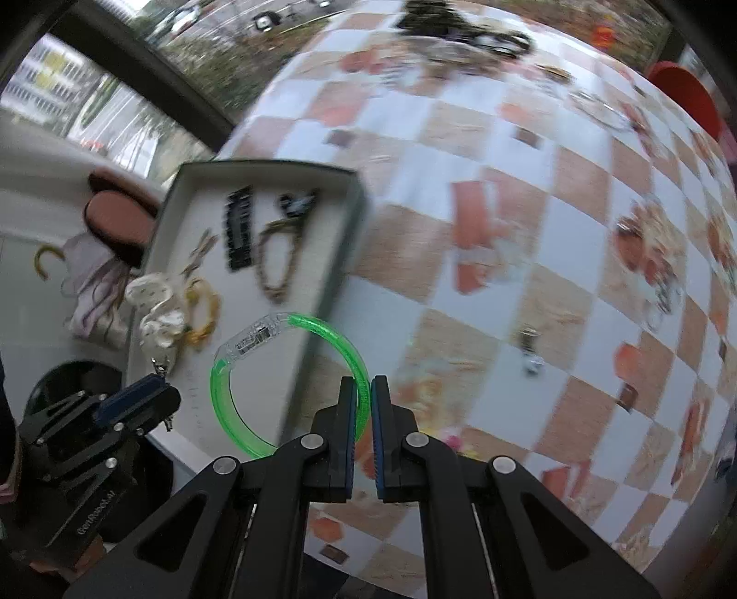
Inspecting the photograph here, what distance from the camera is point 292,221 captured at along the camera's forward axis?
218 millimetres

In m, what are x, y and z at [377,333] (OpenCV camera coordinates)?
(0.011, 0.014, 0.203)

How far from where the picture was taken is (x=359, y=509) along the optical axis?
19.3 centimetres

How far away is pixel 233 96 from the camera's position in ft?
5.103

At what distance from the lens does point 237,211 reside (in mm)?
230

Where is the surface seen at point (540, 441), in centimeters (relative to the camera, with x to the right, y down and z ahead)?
(13.5, 9.6, 16.7)

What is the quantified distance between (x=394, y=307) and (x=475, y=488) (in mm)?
149

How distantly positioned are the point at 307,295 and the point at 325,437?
0.145 metres

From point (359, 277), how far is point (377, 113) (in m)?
0.162

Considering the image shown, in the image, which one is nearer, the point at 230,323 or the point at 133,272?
the point at 230,323

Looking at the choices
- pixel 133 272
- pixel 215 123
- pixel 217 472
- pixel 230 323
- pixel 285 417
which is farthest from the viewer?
pixel 215 123

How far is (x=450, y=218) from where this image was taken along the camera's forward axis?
19.7cm

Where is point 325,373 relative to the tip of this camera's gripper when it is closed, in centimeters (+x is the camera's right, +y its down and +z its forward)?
(-2.8, 0.7, 7.7)

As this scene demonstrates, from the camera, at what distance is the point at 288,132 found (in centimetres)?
23.4

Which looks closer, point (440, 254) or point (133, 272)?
point (440, 254)

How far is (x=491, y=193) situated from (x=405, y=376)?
156 millimetres

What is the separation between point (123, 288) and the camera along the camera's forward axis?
43.6 centimetres

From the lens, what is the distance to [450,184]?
7.85 inches

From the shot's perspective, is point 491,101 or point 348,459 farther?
point 491,101

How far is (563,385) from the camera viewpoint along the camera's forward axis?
167mm

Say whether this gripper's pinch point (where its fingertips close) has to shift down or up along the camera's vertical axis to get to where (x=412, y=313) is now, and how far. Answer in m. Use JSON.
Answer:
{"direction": "up", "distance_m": 0.037}

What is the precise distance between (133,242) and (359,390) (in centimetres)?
52.0

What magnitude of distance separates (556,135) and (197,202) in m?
0.367

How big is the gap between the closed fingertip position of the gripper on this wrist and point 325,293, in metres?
0.094

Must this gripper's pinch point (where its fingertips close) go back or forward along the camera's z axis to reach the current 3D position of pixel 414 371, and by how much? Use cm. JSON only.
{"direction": "forward", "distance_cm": 6.5}

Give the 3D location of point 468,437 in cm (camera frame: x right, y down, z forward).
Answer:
(7.8, 8.9, 18.1)

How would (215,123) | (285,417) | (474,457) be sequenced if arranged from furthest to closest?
(215,123) > (285,417) > (474,457)
